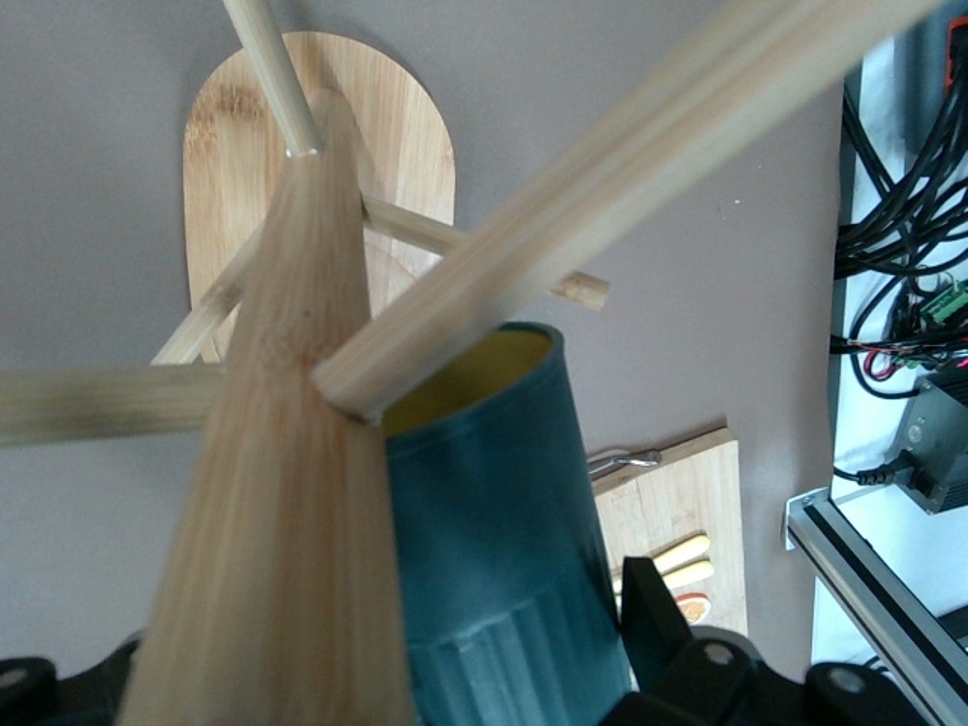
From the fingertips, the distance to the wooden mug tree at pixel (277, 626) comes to 4.1 in.
